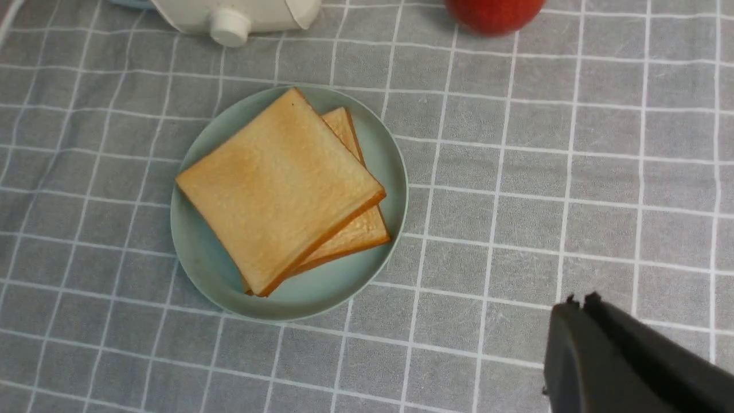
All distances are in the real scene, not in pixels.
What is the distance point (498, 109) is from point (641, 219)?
12.8cm

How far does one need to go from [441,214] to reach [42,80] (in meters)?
0.395

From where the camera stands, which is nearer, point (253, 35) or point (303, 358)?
point (303, 358)

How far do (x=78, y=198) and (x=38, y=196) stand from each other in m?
0.038

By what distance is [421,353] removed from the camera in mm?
361

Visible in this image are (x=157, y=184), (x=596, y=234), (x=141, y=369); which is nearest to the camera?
(x=596, y=234)

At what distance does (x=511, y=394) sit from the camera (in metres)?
0.343

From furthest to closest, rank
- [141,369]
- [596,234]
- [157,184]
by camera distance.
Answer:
1. [157,184]
2. [141,369]
3. [596,234]

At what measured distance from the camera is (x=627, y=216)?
35.9 cm

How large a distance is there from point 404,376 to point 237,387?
0.123 meters

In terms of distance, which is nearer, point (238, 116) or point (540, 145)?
point (540, 145)

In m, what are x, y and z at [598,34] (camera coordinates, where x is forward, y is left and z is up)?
(0.401, -0.169, 0.139)

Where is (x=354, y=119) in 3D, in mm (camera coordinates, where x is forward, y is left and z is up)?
(411, 19, 76)

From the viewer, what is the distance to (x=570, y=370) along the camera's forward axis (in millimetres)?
89

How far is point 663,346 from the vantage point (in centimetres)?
9.4

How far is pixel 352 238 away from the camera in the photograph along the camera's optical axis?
1.219ft

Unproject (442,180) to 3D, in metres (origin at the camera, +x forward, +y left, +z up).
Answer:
(0.390, -0.048, 0.027)

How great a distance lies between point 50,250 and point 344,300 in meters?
0.265

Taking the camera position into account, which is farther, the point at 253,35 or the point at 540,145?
the point at 253,35

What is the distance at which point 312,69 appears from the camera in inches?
17.12

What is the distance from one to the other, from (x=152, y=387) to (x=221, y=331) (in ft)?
0.213

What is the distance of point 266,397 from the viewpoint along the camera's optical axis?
1.223 feet

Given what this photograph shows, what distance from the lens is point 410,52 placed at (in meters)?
0.421
